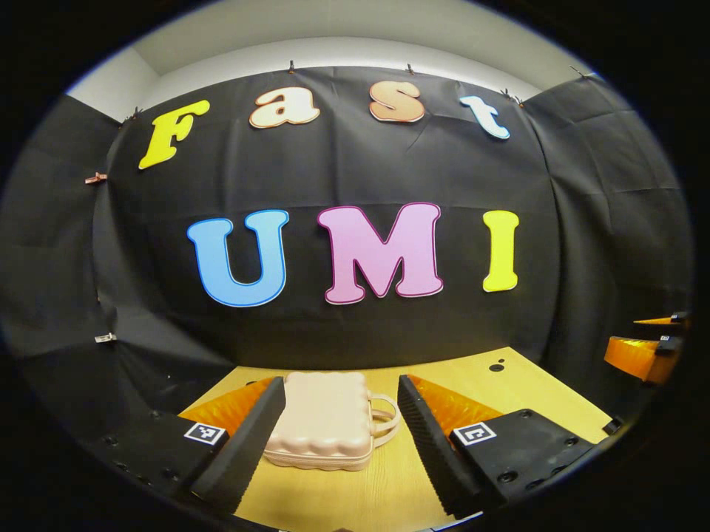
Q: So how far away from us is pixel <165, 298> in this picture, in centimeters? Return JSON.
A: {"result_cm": 67.8}
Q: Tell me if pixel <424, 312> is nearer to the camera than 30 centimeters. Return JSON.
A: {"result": false}
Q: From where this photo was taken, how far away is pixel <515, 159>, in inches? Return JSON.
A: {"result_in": 28.2}
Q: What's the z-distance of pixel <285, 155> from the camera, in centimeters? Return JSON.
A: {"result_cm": 66.6}
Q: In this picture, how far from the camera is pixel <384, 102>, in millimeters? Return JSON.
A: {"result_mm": 678}
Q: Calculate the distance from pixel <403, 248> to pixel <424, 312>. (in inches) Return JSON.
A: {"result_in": 9.9}
